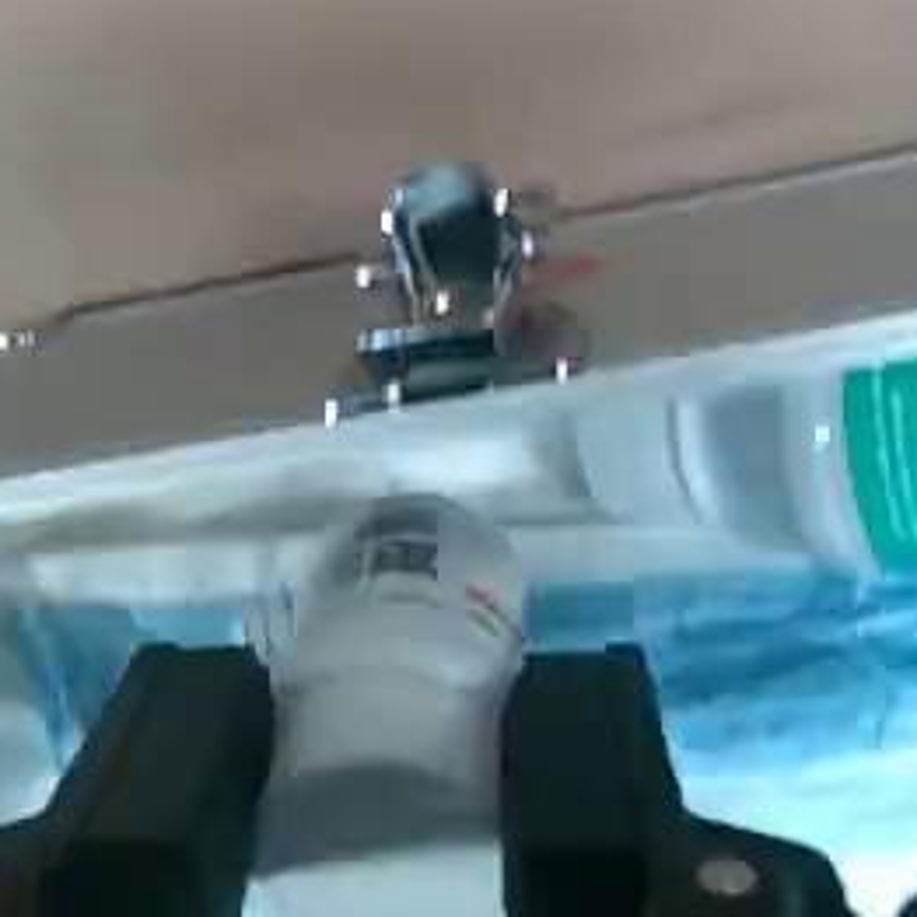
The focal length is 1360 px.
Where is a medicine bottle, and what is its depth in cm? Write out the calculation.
Position in the image: (386, 701)
Endpoints: (279, 721), (498, 742)
Span in pixels = √((498 − 279)² + (742 − 721)²) = 220 px
Actual span ≈ 2.1 cm
Depth = focal length × actual span ÷ span in pixels = 1360 × 2.1 ÷ 220 = 13.0 cm
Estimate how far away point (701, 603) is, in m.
0.202
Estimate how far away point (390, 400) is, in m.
0.172
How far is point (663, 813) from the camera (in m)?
0.110
